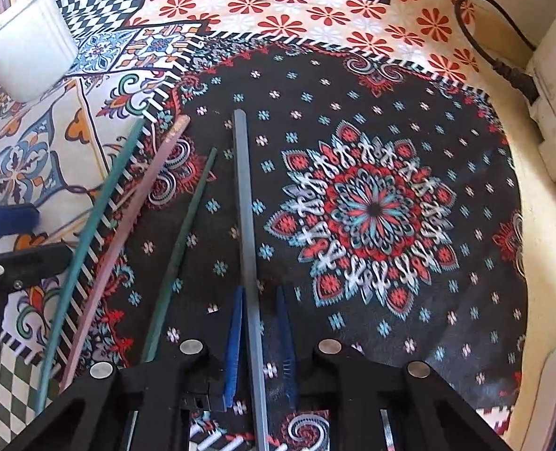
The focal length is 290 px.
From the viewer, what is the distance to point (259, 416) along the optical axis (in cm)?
10.7

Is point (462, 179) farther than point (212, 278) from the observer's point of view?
Yes

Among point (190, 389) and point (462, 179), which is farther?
point (462, 179)

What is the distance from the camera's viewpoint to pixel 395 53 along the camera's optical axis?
19.3 cm

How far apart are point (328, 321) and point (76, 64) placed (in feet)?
0.949

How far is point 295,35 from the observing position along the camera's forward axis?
0.194 meters

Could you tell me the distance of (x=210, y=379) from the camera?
72 millimetres

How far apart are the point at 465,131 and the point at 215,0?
0.815ft

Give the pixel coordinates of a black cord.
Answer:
[515,77]

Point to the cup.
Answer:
[24, 42]

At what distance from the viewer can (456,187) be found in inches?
5.93

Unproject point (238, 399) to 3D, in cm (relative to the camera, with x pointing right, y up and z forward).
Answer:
(-1.6, -7.7, 11.1)

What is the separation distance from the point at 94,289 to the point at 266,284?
8.6cm

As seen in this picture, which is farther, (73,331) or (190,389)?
(73,331)

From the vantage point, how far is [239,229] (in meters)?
0.137

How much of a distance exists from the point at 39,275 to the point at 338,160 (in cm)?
16.5

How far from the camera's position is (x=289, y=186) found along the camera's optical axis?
146 mm

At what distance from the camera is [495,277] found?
13.2cm

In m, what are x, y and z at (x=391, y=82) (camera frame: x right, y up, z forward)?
(0.082, 0.100, 0.177)
